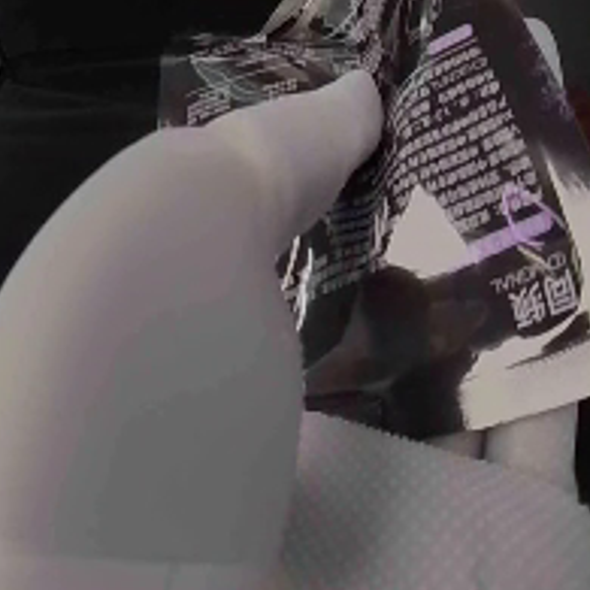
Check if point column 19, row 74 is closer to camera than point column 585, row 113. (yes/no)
No
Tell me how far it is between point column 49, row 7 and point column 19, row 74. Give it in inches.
10.7
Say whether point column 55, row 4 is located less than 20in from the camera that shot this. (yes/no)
No
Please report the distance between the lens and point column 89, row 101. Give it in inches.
44.3
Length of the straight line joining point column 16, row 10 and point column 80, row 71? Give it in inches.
13.4
